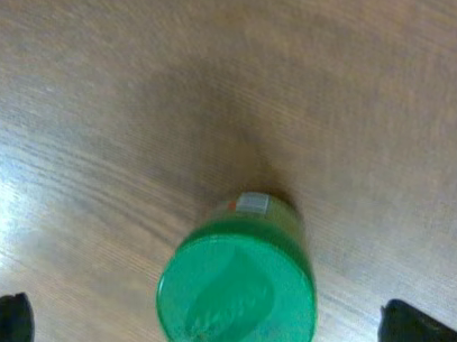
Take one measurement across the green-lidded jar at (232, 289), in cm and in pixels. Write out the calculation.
Actual size ≈ 6.5 cm
Endpoints: (157, 306), (310, 273)
Size in pixels = √((310 − 157)² + (306 − 273)²) = 157 px
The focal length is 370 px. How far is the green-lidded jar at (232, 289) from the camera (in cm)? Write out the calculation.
Depth = focal length × actual size / size in pixels = 370 × 6.5 / 157 = 15.3 cm
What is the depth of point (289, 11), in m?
0.198
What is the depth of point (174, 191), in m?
0.232
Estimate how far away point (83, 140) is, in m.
0.241
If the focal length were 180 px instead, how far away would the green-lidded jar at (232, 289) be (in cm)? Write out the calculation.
Depth = focal length × actual size / size in pixels = 180 × 6.5 / 157 = 7.5 cm
